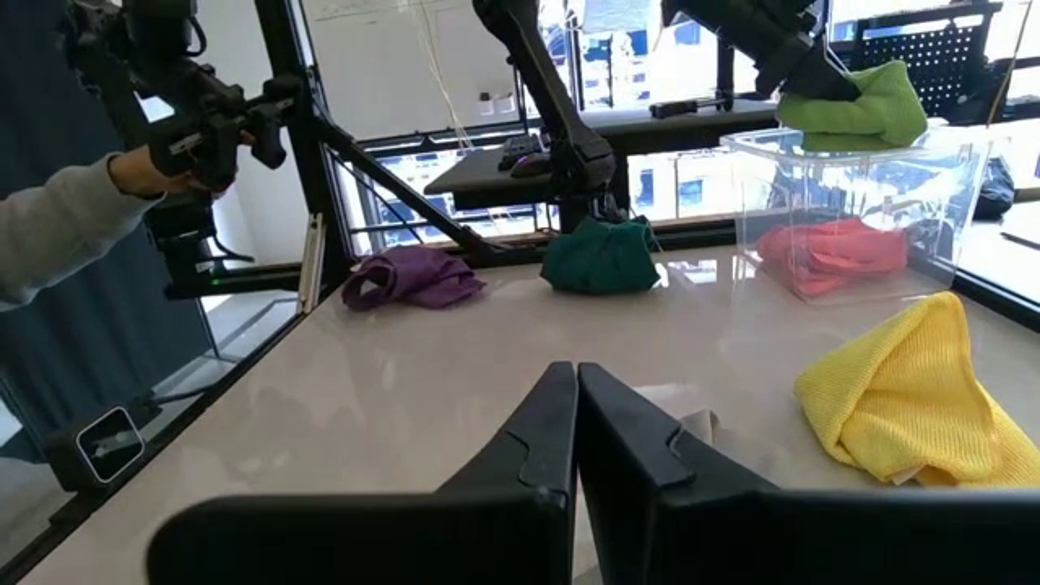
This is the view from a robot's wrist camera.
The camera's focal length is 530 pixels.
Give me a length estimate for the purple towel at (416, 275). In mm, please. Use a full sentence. The actual length of the purple towel at (416, 275) is close to 153 mm.
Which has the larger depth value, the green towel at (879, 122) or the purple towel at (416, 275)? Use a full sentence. Seen from the camera, of the green towel at (879, 122) and the purple towel at (416, 275) the further one is the purple towel.
